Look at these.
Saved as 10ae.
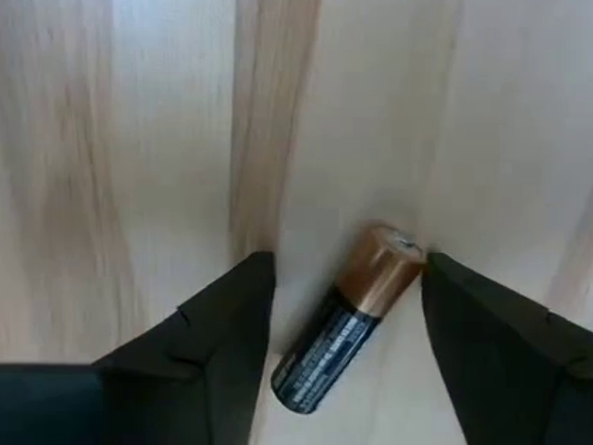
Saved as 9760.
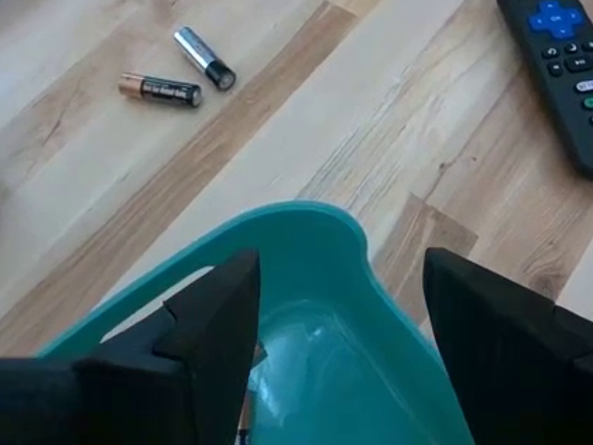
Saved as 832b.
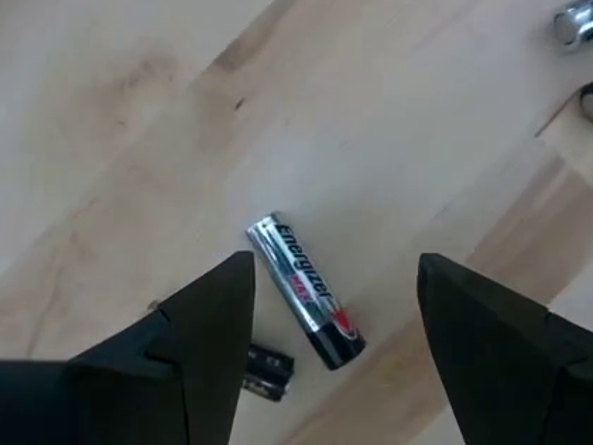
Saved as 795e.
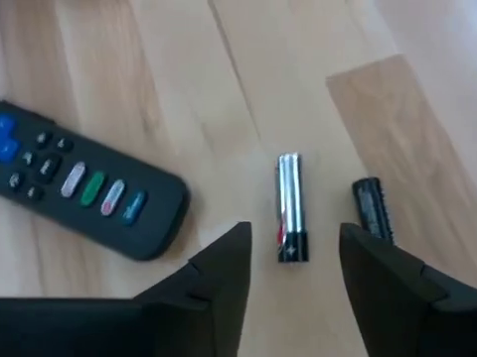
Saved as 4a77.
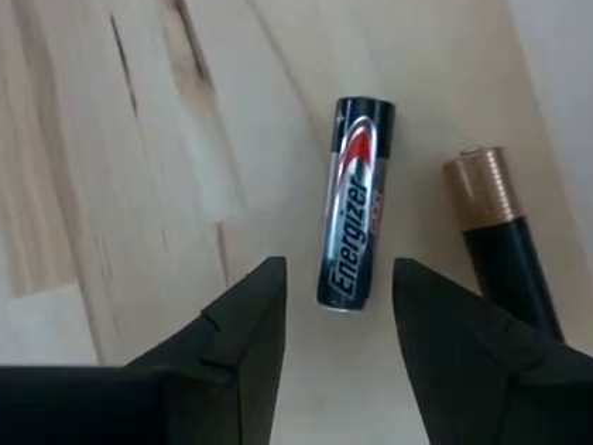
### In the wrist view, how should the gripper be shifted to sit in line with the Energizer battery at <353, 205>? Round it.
Right 0cm; up 2cm.

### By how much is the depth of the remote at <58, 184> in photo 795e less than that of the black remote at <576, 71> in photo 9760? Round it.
10cm.

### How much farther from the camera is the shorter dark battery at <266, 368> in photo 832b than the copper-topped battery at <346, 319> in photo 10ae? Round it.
3cm.

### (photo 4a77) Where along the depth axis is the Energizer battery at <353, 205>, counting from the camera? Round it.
10cm.

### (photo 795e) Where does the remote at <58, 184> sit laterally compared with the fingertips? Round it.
Left 10cm.

